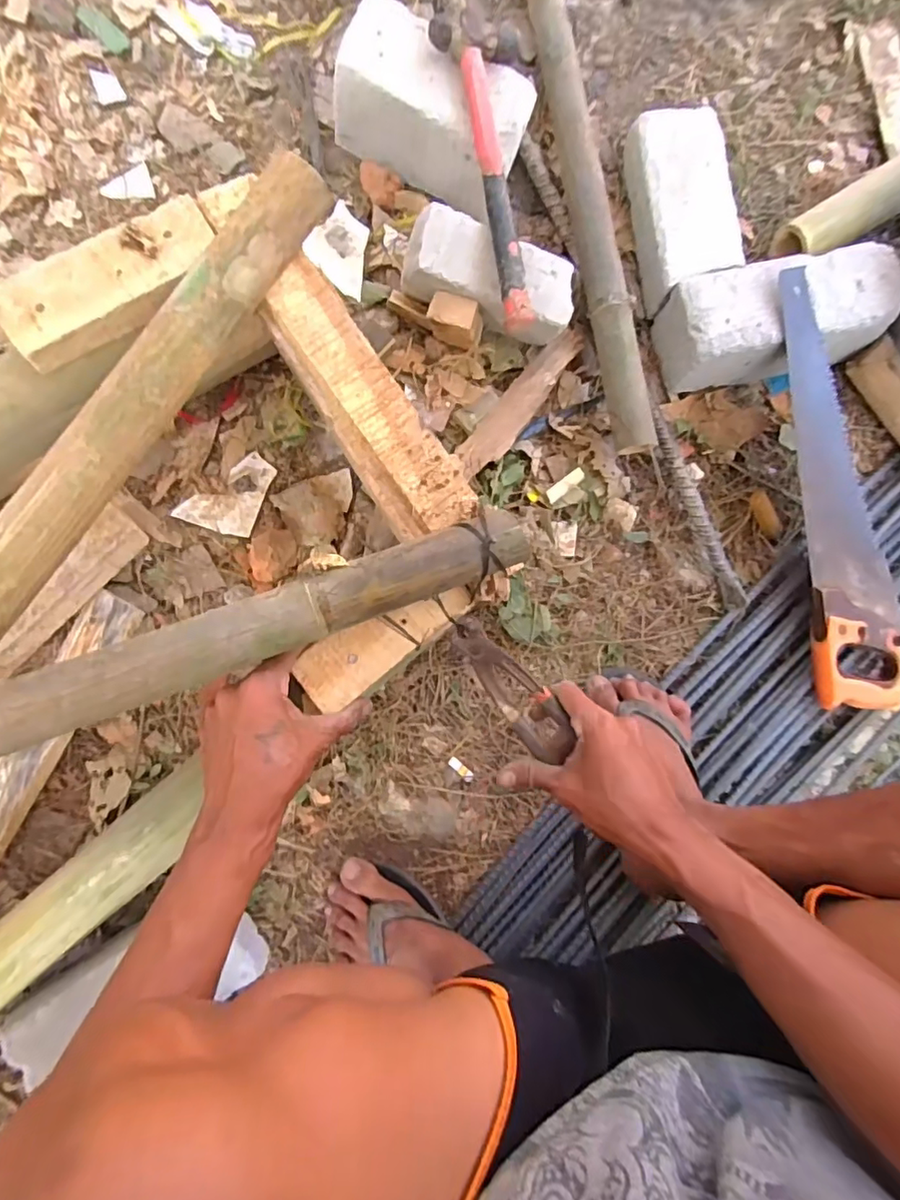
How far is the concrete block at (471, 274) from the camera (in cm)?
59.7
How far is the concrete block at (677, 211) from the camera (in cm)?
66.7
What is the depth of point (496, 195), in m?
0.554
